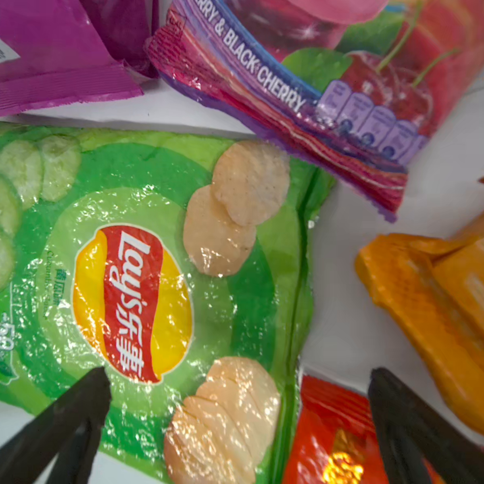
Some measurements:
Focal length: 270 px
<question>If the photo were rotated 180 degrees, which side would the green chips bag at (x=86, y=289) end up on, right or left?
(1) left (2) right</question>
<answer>2</answer>
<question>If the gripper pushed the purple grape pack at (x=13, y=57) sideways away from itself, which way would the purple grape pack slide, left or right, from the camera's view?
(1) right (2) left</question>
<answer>2</answer>
